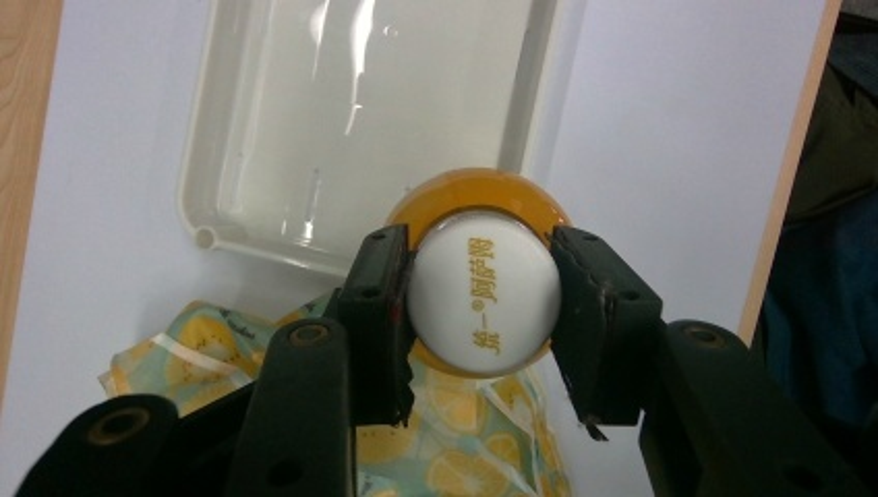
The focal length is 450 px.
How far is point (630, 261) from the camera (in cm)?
29.4
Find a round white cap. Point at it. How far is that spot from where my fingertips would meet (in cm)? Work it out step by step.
Where the fingertips would meet: at (477, 278), depth ≈ 11.4 cm
Round white cap: at (483, 305), depth ≈ 9.3 cm
Forward = object depth − fingertip depth = 9.3 − 11.4 = -2.1 cm
Right of the fingertips ≈ 0.0 cm
Down from the fingertips ≈ 0.4 cm
Distance = √(forward² + right² + down²) = √((-2.1)² + 0.0² + 0.4²) = 2.1 cm
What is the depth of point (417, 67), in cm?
29.4
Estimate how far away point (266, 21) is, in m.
0.30
